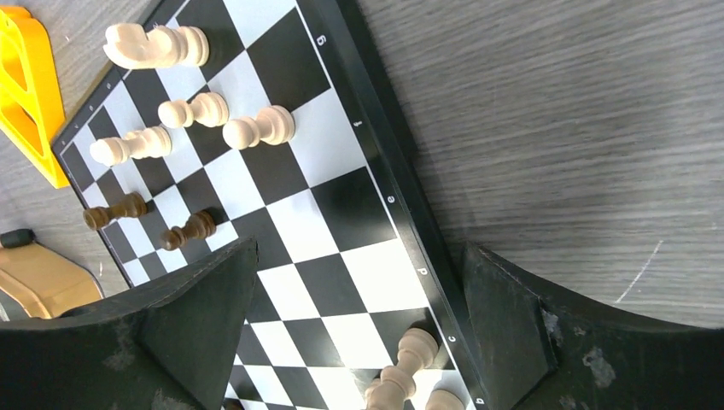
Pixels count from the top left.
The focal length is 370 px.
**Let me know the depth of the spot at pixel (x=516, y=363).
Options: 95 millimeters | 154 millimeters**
95 millimeters

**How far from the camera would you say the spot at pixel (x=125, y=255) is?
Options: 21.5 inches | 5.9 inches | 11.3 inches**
11.3 inches

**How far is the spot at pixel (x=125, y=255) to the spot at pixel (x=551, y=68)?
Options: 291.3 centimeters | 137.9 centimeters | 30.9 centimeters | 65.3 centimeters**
30.9 centimeters

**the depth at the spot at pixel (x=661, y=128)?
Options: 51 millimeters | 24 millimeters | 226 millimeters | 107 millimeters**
107 millimeters

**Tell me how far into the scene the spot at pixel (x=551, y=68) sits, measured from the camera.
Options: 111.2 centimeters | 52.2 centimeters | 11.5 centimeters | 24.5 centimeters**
11.5 centimeters

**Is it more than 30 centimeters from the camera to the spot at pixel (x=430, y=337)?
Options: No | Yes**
No

